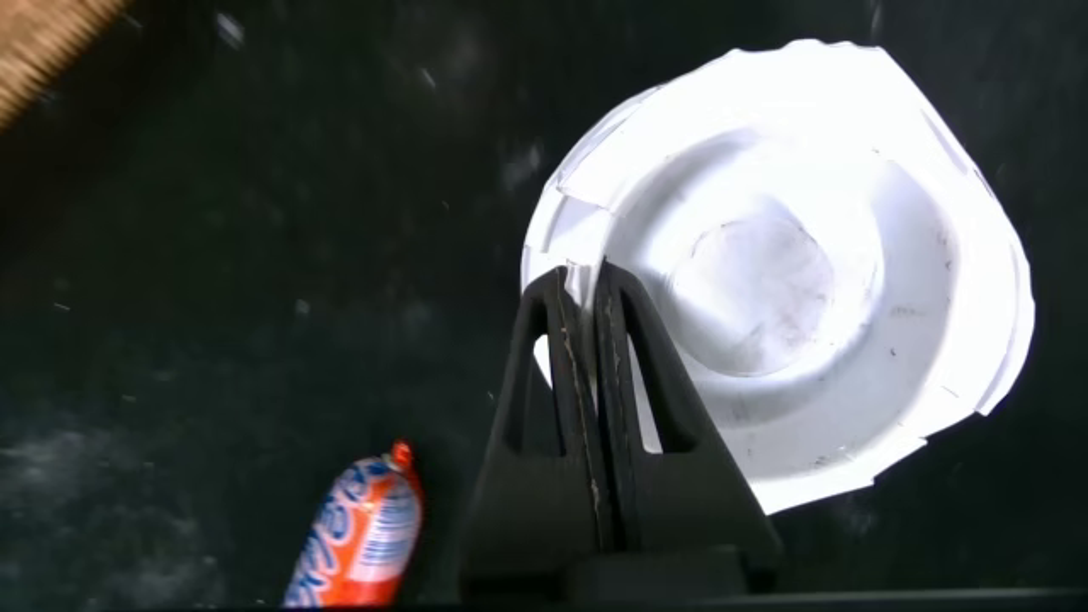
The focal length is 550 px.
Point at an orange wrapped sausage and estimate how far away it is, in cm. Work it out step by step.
Position in the image: (357, 539)
Edge pixels: (318, 514), (412, 550)
Size in pixels = √((412 − 318)² + (550 − 514)²) = 101 px
Real size ≈ 2.8 cm
Depth = focal length × real size / size in pixels = 550 × 2.8 / 101 = 15.2 cm
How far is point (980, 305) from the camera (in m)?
0.12
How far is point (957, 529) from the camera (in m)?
0.16
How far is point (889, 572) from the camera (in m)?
0.17
